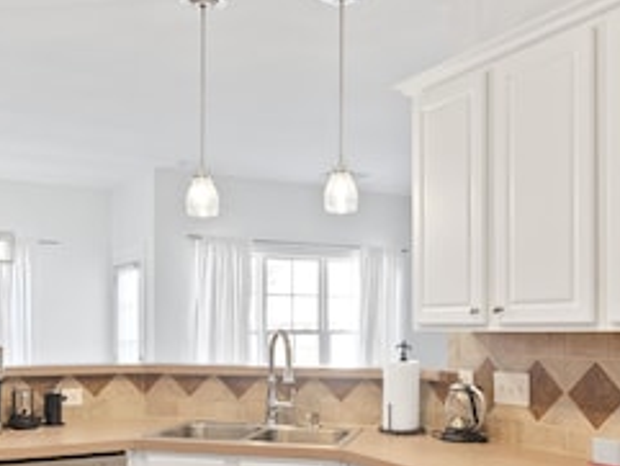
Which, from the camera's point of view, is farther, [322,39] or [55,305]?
[55,305]

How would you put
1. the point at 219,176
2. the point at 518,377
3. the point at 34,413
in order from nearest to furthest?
the point at 518,377 → the point at 34,413 → the point at 219,176

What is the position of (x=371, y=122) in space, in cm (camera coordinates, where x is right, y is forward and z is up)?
(39, 517, 70)

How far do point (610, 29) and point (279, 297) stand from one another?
4966 millimetres

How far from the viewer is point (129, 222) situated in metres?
6.74

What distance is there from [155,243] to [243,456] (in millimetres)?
3665

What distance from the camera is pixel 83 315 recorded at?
6.92 m

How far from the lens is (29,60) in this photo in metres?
3.88

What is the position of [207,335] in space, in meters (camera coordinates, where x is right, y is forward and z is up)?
(-0.90, 6.44, -0.91)

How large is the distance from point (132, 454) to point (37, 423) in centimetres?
64

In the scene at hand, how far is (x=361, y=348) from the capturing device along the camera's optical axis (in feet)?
23.8

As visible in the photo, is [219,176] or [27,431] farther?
[219,176]

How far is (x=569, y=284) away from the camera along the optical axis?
2.31m

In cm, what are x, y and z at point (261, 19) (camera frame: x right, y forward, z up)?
(-23, 346, 91)

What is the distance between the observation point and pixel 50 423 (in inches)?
130

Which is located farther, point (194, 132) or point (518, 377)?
point (194, 132)

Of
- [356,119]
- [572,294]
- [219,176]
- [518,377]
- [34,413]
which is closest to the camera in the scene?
[572,294]

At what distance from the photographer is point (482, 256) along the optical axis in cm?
260

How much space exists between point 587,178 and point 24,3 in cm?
233

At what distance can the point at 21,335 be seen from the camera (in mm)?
6516

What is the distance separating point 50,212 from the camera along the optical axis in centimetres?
685

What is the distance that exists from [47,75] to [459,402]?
9.06 ft

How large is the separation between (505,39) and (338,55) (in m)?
1.47
